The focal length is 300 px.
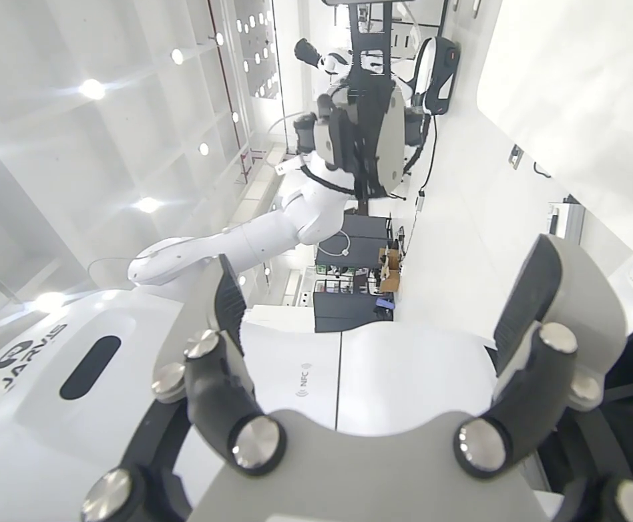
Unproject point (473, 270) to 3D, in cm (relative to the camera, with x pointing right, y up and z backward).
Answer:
(116.7, -6.6, -203.8)

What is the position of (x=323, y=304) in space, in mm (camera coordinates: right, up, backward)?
(191, -728, -5431)

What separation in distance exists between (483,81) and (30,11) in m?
5.67

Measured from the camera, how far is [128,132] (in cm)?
514.1

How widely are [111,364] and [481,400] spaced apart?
417mm

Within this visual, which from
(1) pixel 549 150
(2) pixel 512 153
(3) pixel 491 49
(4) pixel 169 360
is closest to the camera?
(4) pixel 169 360

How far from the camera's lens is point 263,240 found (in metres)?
0.61

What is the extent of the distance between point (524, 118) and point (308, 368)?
1.519 feet

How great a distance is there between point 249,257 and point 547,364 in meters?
0.59

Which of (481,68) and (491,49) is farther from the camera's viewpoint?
(481,68)

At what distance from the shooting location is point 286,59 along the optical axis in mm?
6107

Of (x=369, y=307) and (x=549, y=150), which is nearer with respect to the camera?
(x=549, y=150)

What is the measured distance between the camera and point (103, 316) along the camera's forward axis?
42.9 cm

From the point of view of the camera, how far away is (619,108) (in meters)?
0.22

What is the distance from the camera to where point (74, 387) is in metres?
0.38

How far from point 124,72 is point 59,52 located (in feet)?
2.61

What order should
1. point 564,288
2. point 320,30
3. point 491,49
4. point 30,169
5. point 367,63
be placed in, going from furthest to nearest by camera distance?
point 320,30 > point 30,169 > point 491,49 > point 367,63 > point 564,288

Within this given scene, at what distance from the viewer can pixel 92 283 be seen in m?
5.15

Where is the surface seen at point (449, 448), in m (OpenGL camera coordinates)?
(0.026, -0.036, -0.057)

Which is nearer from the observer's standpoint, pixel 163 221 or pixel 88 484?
pixel 88 484

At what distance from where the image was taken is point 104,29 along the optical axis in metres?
4.61

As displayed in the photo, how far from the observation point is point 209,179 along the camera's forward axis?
6.73m

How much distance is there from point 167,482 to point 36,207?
557.9 cm
